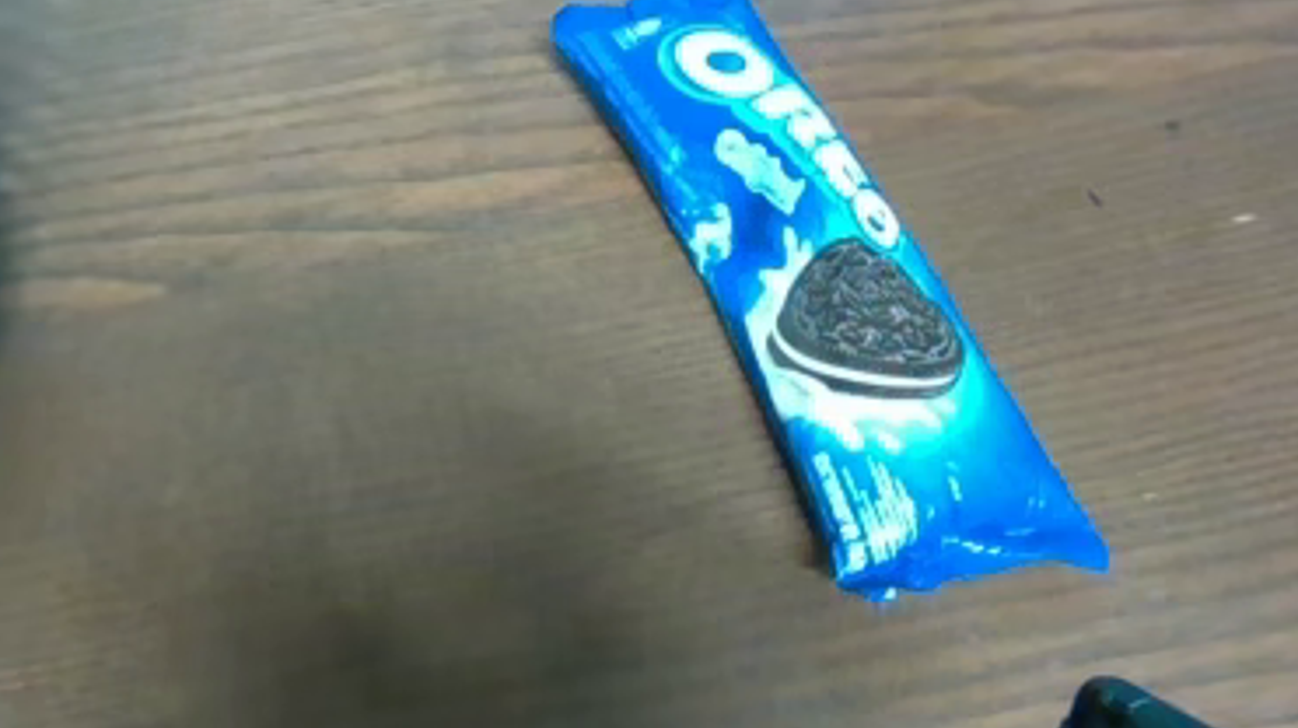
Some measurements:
> How wide does the cookie wrapper measure? I need it in inches. Reply in plain English.
The breadth of the cookie wrapper is about 2.0 inches.
> What's the camera depth reading for the cookie wrapper? I need it in inches. Reply in plain English.
The estimated depth of the cookie wrapper from the camera is 9.5 inches.
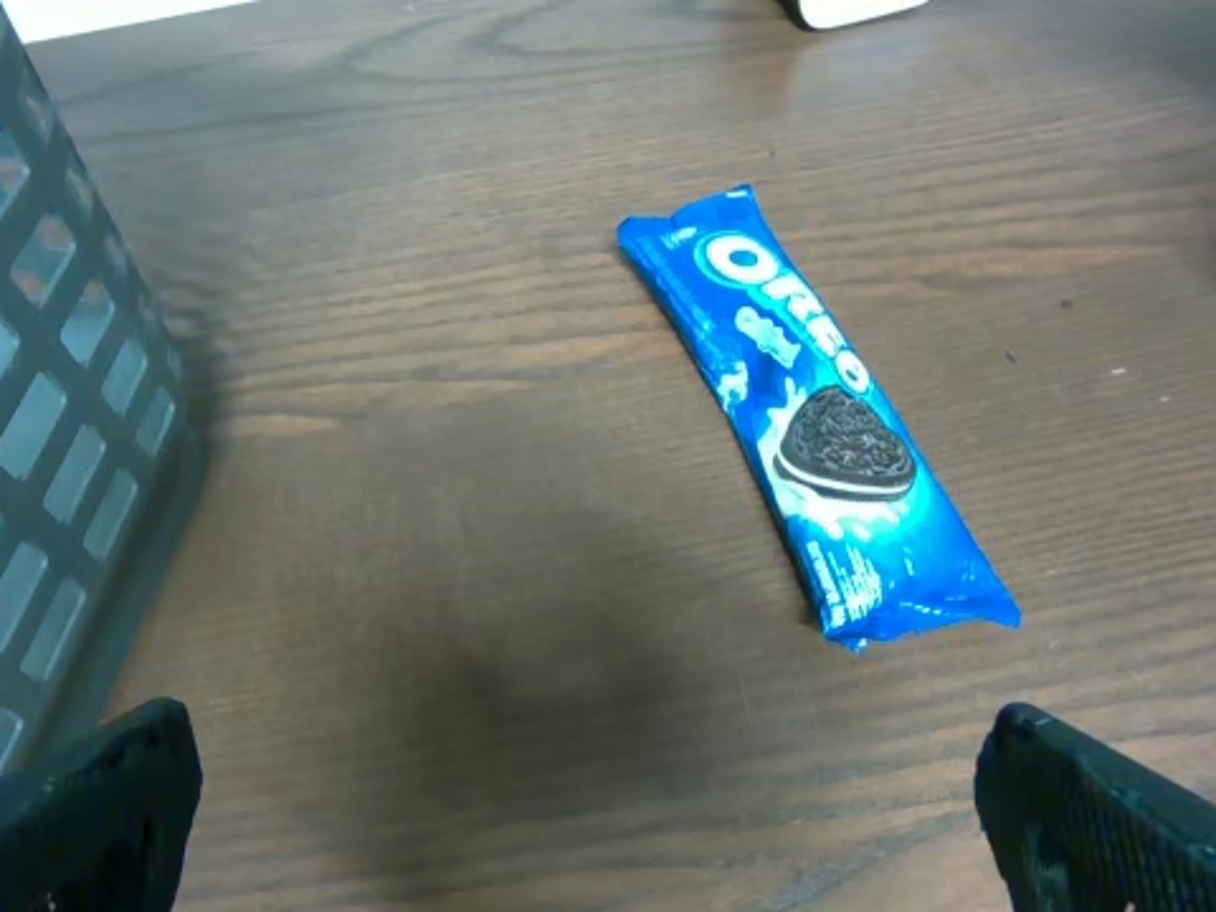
> What's the camera depth reading for the cookie wrapper? I need it in inches. Reply in plain English.
The estimated depth of the cookie wrapper from the camera is 9.5 inches.
